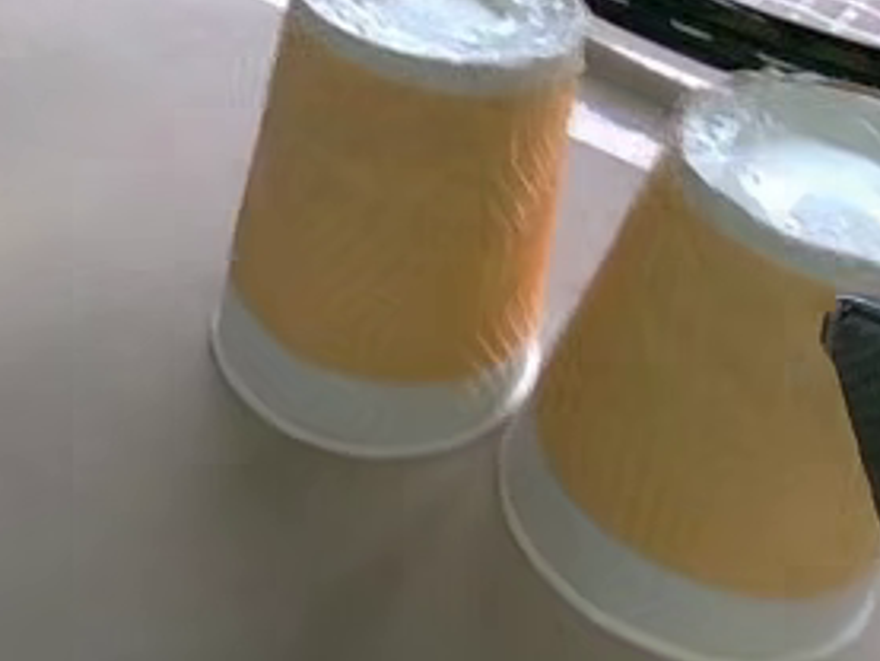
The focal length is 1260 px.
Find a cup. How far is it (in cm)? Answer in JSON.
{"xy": [379, 319], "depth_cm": 23.1}
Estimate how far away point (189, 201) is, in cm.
29.8
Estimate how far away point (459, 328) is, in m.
0.233
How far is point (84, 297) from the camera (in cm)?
26.8
